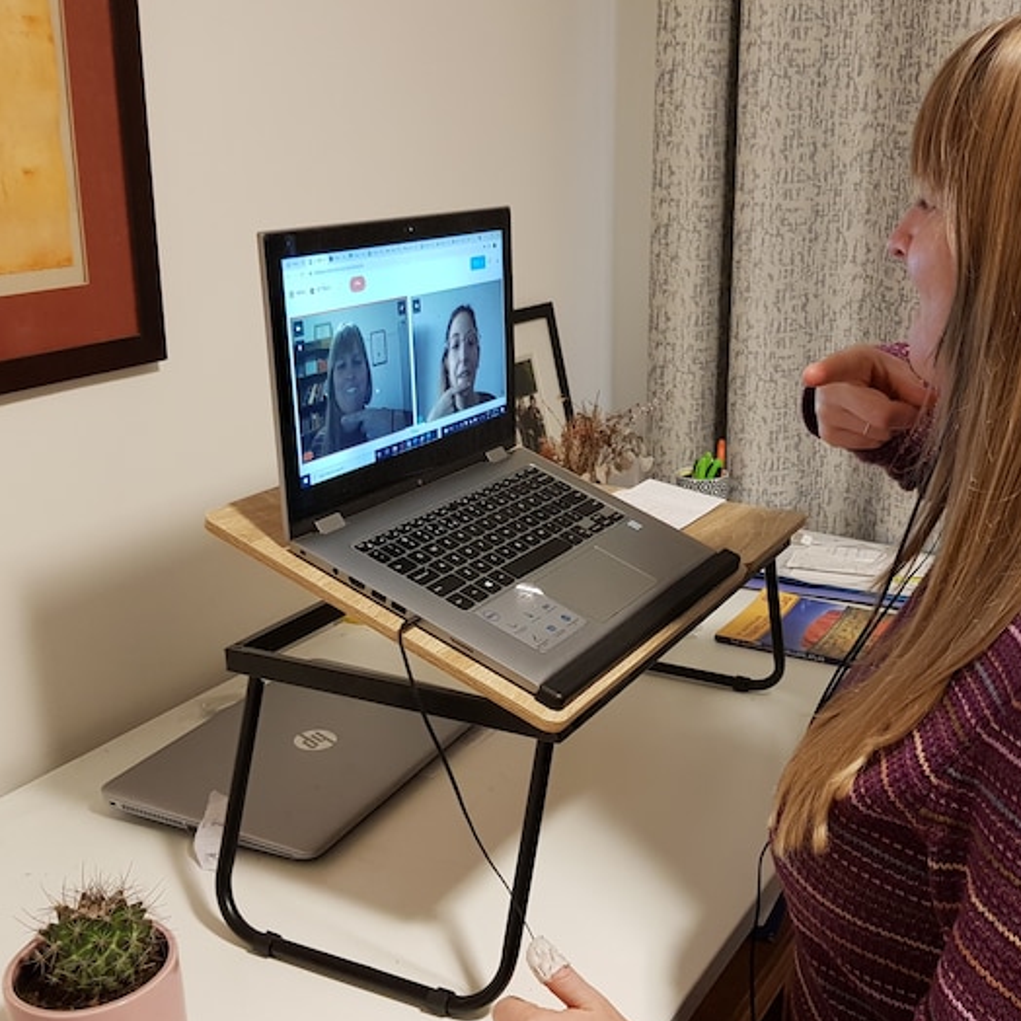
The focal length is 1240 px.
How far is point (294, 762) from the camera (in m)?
1.127
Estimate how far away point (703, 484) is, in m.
1.806
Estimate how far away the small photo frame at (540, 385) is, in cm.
177.8
